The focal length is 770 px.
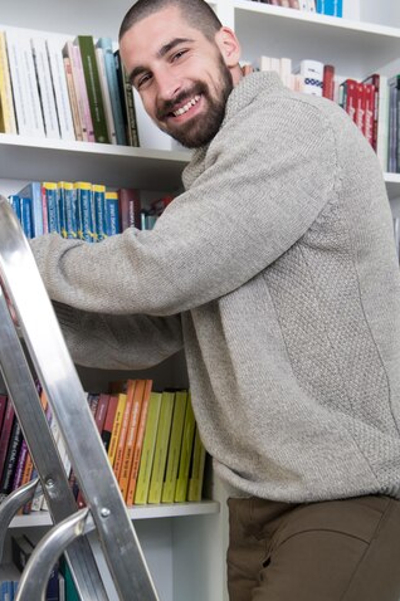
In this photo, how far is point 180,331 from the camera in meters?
1.38

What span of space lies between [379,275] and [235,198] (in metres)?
0.24

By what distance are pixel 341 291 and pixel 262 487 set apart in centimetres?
30

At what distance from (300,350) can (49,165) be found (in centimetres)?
81

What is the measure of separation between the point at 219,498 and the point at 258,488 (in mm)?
472

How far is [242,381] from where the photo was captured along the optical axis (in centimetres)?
108

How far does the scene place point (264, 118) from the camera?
1.10m

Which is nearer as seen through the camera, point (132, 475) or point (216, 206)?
point (216, 206)

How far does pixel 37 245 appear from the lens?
1.14 meters

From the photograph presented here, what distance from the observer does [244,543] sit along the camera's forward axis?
121cm

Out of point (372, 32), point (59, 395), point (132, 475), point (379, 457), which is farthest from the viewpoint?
point (372, 32)

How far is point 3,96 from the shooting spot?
1.53 metres

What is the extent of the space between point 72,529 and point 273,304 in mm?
496

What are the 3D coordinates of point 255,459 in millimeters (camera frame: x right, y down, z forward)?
(82, 234, 1137)

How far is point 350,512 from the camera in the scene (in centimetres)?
100

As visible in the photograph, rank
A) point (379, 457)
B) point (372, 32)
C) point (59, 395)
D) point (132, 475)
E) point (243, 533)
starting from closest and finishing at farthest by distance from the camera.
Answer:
point (59, 395), point (379, 457), point (243, 533), point (132, 475), point (372, 32)

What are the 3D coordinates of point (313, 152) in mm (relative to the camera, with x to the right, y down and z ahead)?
(156, -203, 1069)

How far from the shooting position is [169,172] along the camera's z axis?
5.58ft

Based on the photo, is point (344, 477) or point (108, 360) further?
point (108, 360)

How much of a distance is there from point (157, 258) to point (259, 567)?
0.50m

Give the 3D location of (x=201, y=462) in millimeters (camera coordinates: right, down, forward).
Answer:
(4, 333, 1586)

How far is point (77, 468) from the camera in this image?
69 centimetres

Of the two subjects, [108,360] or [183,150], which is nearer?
[108,360]
